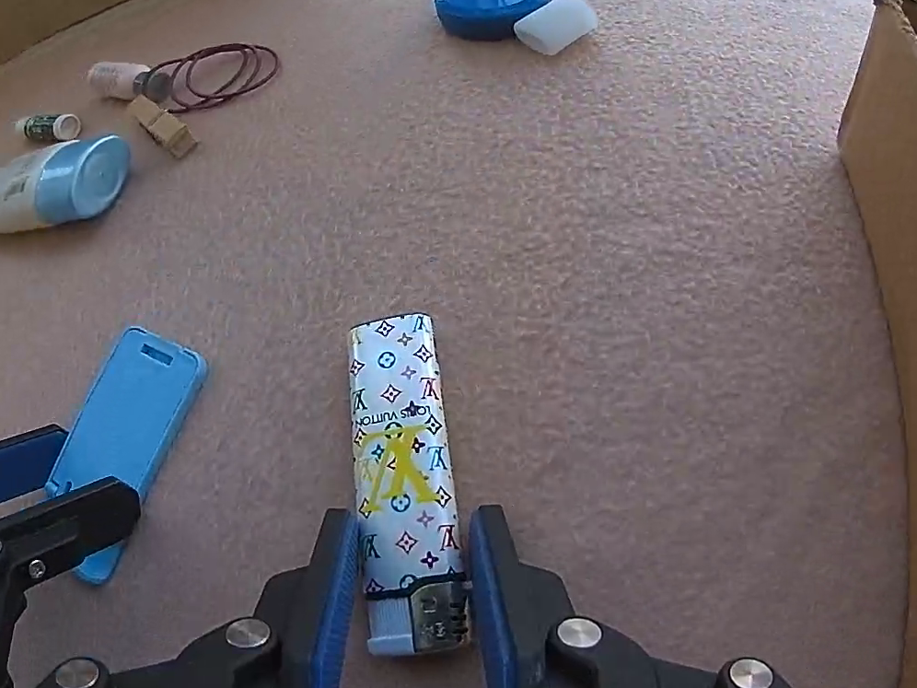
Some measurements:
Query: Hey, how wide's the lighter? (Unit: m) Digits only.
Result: 0.022
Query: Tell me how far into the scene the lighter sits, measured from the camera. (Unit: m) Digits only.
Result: 0.115
